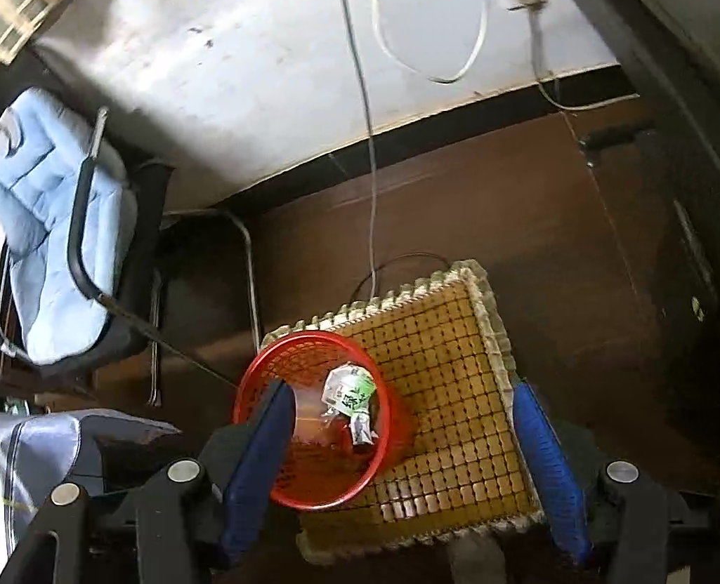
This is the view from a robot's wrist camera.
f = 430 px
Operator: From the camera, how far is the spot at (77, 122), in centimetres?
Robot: The depth is 70.7 cm.
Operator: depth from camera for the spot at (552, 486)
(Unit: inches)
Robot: It's about 3.1 in away.
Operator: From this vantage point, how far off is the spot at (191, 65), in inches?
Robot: Maybe 30.8 in.
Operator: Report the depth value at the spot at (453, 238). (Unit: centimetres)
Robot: 101.3 cm from the camera.
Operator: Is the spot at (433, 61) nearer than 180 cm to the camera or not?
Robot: yes
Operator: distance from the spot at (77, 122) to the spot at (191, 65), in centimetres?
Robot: Straight line: 27.3 cm.
